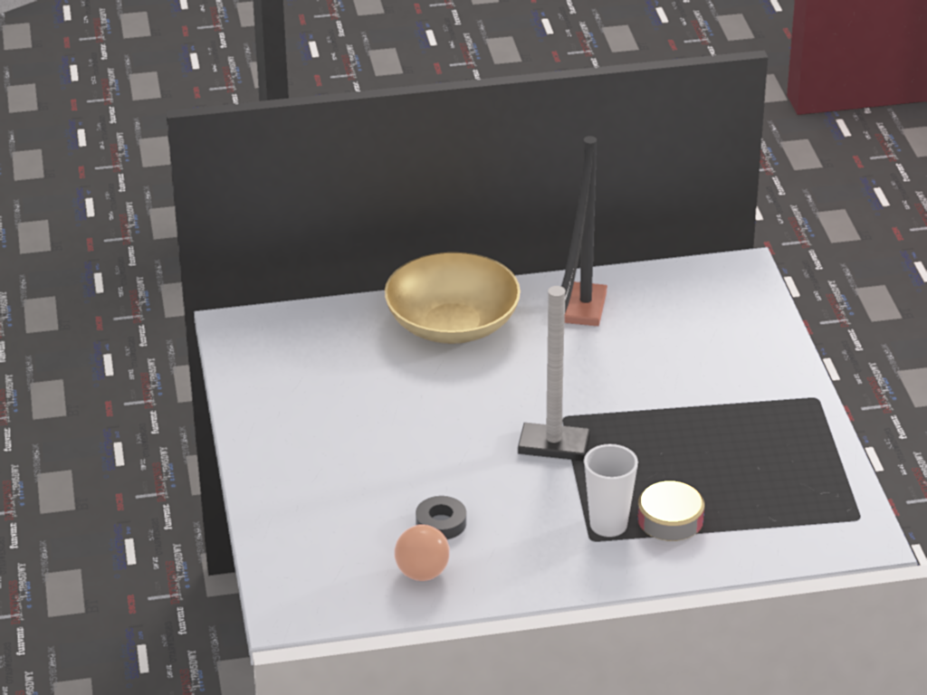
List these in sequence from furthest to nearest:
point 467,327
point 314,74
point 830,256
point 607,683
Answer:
point 314,74 → point 830,256 → point 467,327 → point 607,683

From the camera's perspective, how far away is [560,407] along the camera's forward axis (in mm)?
3437

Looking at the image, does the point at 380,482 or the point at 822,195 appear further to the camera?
the point at 822,195

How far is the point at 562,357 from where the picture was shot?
3387 mm

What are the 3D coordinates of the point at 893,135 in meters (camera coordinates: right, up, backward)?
(0.864, 0.427, -5.201)

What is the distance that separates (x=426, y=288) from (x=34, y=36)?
2.064 meters

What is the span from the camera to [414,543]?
3.236 meters

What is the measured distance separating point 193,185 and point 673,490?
0.865 m

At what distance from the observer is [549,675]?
2.970 meters

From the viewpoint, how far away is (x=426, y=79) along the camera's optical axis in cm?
538.2

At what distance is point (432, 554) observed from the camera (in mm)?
3235

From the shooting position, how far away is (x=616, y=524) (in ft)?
10.916

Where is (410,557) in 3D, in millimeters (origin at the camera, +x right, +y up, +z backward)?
(-66, -263, -3235)

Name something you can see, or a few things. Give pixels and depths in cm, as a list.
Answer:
- ball (422,552): 323.2 cm
- bowl (452,297): 374.8 cm

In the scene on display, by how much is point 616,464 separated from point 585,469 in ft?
0.178

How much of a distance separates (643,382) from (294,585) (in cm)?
62.0

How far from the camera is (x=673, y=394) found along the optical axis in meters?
3.575

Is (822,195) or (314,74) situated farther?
(314,74)
